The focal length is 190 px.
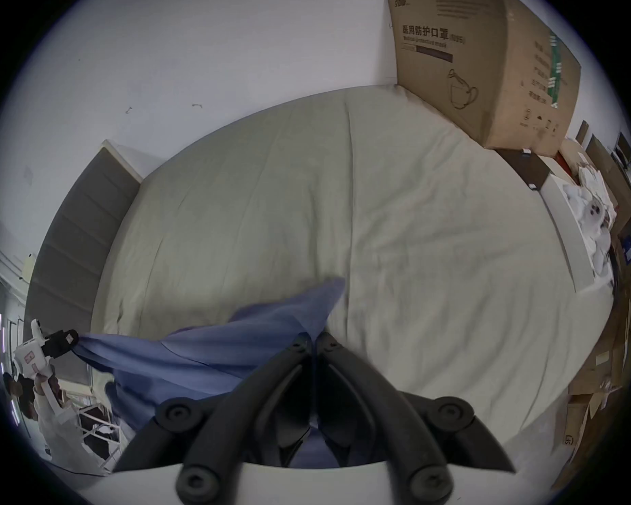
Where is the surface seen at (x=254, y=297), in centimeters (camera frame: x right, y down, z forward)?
(-9.4, 6.9, 28.3)

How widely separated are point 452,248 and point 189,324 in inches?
18.07

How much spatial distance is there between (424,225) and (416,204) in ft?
0.146

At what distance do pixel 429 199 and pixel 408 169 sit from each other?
83 millimetres

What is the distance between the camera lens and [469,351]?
0.180 m

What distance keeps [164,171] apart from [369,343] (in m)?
1.042

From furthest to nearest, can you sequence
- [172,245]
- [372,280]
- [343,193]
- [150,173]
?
[150,173]
[172,245]
[343,193]
[372,280]

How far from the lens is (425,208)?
0.951ft

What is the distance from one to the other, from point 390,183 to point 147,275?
606 mm

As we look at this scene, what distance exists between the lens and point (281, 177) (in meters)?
0.401

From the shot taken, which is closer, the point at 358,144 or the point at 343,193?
the point at 343,193

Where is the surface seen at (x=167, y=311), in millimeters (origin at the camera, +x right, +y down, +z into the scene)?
(-302, 120, 309)

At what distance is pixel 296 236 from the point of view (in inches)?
12.49

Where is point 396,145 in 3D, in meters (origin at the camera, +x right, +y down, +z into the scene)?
(0.187, -0.245, 0.379)

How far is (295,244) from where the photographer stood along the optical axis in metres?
0.311

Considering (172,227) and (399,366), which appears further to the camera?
(172,227)

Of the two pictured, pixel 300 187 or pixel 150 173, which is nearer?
pixel 300 187

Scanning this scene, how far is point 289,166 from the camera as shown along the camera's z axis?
41.7 centimetres

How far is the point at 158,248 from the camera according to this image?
0.409 metres

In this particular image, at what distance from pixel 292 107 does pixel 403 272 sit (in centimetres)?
74.0

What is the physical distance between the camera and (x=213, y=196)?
438 millimetres

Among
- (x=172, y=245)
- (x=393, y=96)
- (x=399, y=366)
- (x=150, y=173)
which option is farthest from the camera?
(x=150, y=173)

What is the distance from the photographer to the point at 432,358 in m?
0.191
